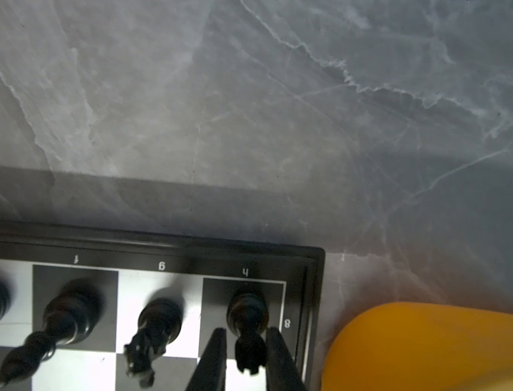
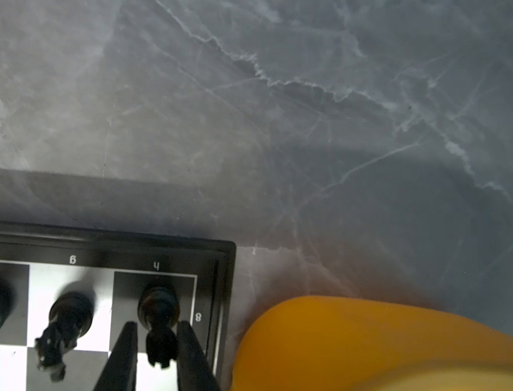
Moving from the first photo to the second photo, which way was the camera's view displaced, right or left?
right
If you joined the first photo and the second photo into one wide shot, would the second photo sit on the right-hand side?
yes
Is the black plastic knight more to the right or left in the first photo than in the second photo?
right
